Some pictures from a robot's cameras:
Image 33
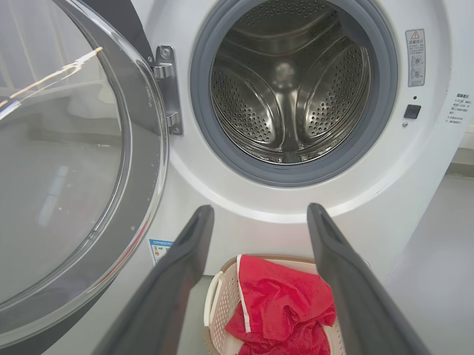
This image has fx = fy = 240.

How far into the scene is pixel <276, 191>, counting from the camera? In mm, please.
The depth is 497 millimetres.
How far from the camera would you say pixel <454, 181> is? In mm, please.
About 1121 millimetres.
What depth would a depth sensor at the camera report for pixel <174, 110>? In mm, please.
Somewhere near 440 millimetres.
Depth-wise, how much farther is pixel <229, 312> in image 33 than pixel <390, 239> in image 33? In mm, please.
Close to 70 millimetres.
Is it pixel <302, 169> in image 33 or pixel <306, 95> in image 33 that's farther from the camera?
Pixel <306, 95> in image 33 is the more distant one.
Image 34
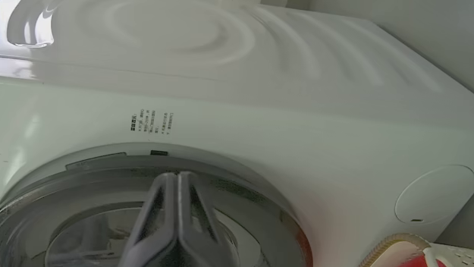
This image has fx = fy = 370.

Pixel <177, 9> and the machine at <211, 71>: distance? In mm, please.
About 267 millimetres, straight-line.
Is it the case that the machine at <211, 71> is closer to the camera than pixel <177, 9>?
yes
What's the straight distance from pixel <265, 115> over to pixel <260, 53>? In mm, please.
Estimated: 156 millimetres.
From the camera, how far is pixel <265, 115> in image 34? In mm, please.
Around 433 millimetres.
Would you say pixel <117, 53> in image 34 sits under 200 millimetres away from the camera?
no
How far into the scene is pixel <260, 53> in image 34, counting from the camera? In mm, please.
Roughly 557 millimetres from the viewpoint.
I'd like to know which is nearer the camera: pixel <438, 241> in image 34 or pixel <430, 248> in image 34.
Closer: pixel <430, 248> in image 34
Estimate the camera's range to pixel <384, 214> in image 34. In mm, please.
Roughly 557 millimetres.
